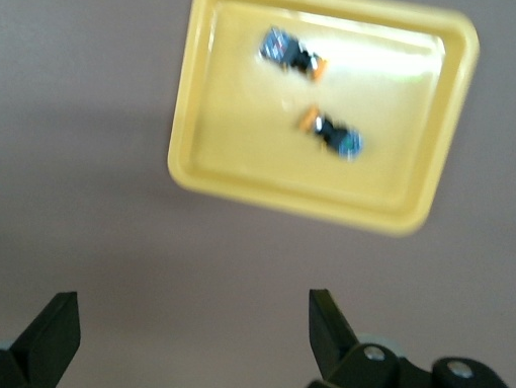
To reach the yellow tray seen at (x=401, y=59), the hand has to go right.
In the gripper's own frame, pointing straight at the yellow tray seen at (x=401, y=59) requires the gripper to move up.
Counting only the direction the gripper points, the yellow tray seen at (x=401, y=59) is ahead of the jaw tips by 325 mm.
